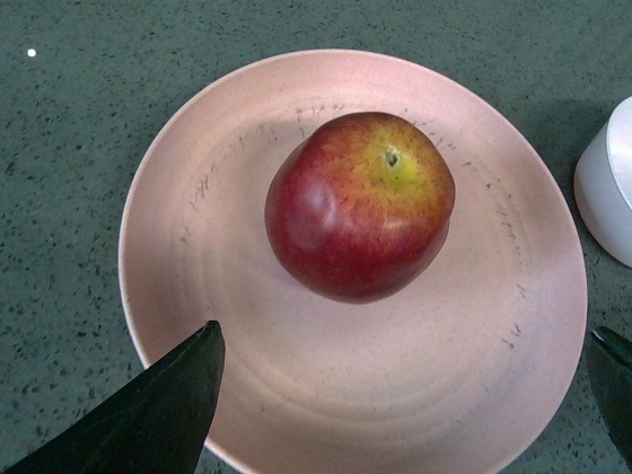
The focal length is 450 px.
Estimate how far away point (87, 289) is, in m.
0.192
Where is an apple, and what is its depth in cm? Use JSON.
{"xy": [359, 200], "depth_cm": 16.6}
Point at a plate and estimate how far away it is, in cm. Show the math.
Location: (392, 402)
Edge pixels: (208, 87), (501, 468)
Span in the image = sqrt((501 - 208)**2 + (468 - 87)**2) = 481 px
Physical span ~ 21.7 cm
Distance from the camera = focal length * physical span / span in the image = 450 * 21.7 / 481 = 20.3 cm
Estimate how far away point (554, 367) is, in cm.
21.0
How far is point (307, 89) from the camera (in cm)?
25.0
